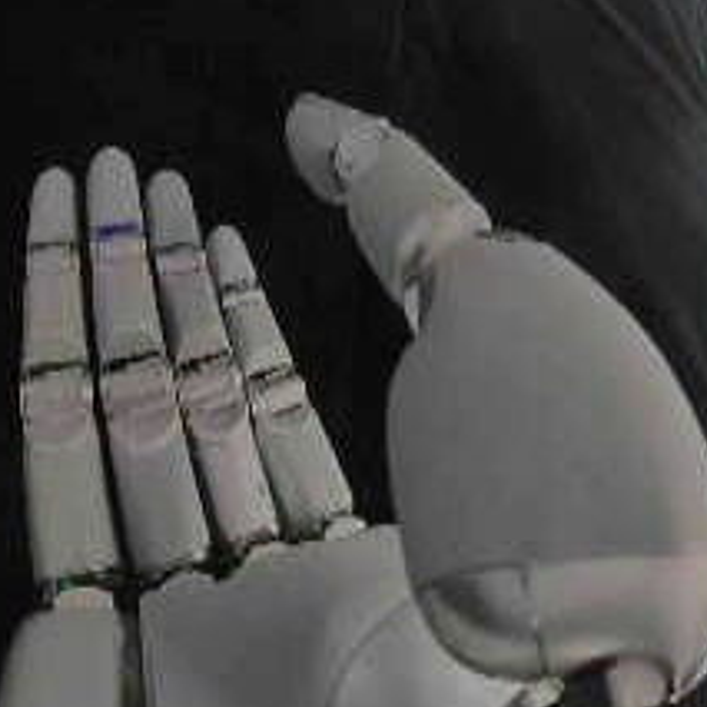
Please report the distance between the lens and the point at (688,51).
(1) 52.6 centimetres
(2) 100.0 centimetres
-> (2) 100.0 centimetres
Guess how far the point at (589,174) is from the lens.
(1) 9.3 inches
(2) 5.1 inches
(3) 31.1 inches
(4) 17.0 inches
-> (3) 31.1 inches
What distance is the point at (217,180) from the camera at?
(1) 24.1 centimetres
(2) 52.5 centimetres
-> (2) 52.5 centimetres
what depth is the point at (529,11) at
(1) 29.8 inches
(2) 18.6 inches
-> (1) 29.8 inches
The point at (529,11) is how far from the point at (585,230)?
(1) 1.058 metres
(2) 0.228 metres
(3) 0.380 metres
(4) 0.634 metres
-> (3) 0.380 metres
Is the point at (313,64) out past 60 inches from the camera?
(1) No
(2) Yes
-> (1) No
